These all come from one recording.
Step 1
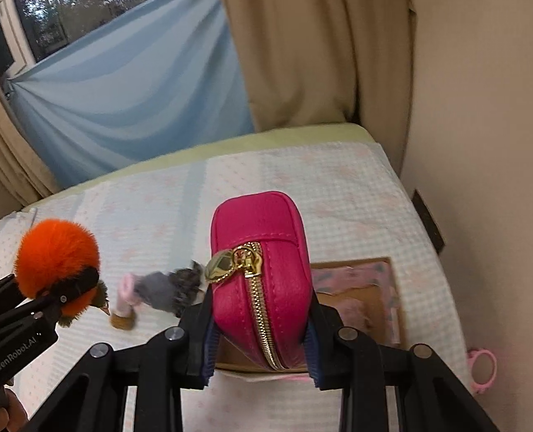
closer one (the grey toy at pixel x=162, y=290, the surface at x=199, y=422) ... surface at x=199, y=422
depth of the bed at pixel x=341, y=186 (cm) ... 58.7
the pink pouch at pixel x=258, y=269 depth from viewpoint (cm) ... 8.9
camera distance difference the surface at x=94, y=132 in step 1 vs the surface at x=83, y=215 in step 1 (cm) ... 18.9
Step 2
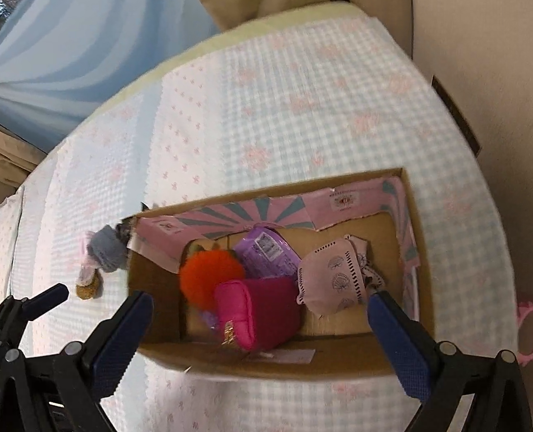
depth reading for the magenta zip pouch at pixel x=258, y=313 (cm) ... 20.5
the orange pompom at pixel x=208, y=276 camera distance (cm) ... 25.1
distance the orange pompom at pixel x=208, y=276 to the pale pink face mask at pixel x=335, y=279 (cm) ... 12.6
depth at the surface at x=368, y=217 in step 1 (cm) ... 51.7
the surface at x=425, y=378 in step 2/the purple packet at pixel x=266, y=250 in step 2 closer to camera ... surface at x=425, y=378 in step 2
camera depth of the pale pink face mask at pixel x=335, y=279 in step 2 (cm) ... 22.3
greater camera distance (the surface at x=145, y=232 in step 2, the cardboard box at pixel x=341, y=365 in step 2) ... surface at x=145, y=232 in step 2
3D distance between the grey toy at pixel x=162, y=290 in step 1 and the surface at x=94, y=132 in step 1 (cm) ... 90.7
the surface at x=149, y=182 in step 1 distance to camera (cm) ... 74.8
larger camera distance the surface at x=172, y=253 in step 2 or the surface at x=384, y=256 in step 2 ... surface at x=172, y=253 in step 2
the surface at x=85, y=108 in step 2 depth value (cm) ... 81.7
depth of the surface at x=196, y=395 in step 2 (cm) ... 26.8
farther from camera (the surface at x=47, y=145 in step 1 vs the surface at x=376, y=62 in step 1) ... surface at x=47, y=145 in step 1
